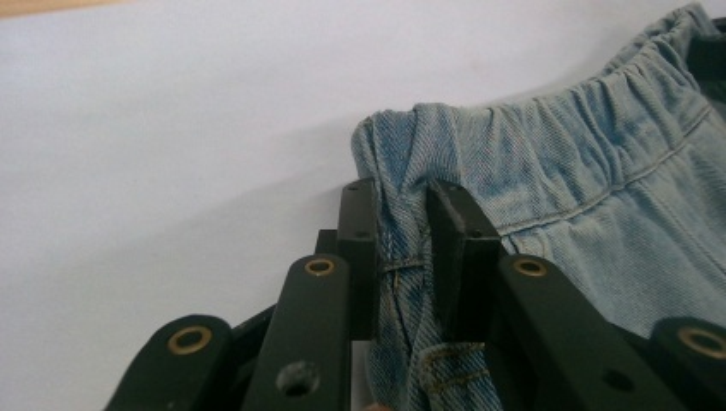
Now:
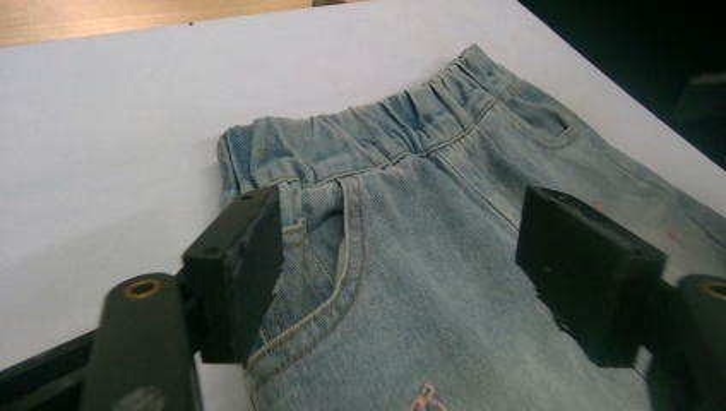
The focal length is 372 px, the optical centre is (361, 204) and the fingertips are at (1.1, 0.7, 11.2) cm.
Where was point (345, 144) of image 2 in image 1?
[524, 167]
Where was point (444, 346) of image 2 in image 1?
out of view
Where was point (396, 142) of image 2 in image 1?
[593, 176]
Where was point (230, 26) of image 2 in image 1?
out of view
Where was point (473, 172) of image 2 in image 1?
[689, 215]
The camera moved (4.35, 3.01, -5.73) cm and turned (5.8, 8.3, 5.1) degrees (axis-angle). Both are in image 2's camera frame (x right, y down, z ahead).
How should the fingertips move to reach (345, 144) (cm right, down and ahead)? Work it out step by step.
Match in image 1: (524, 167)
Lens distortion: small
Without the rotation = (524, 167) rotated by (-5.8, -8.3, -5.1) degrees = (460, 194)
Disparity in x = 460 - 345 = 115 px
Pixels from centre = 460 - 361 = 99 px
Depth = (focal length · move right - pixels from centre · move ahead) / disparity = (372 · 4.35 - 99 · (-5.73)) / 115 = (1618.2 - (-567.27)) / 115 = 2185.47 / 115 = 19.0 cm
Right of the camera = (x - centre x) · depth / focal length = (345 - 361) · 19.0 / 372 = -0.8 cm
Down from the camera = (y - centre y) · depth / focal length = (144 - 204) · 19.0 / 372 = -3.1 cm
From the fingertips = (right, down, depth) - fingertips = (-0.8, -3.1, 19.0) - (1.1, 0.7, 11.2) = (-1.9, -3.8, 7.8) cm
Between the fingers? no
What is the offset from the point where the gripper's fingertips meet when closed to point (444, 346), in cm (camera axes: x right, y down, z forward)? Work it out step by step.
Match in image 1: out of view, so can't triangulate
Estimated depth ≈ 16.3 cm
Right of the camera = (x - centre x) · depth / focal length = (444 - 361) · 16.3 / 372 = 3.6 cm
Down from the camera = (y - centre y) · depth / focal length = (346 - 204) · 16.3 / 372 = 6.2 cm
From the fingertips = (right, down, depth) - fingertips = (3.6, 6.2, 16.3) - (1.1, 0.7, 11.2) = (2.5, 5.5, 5.1) cm
Between the fingers? no
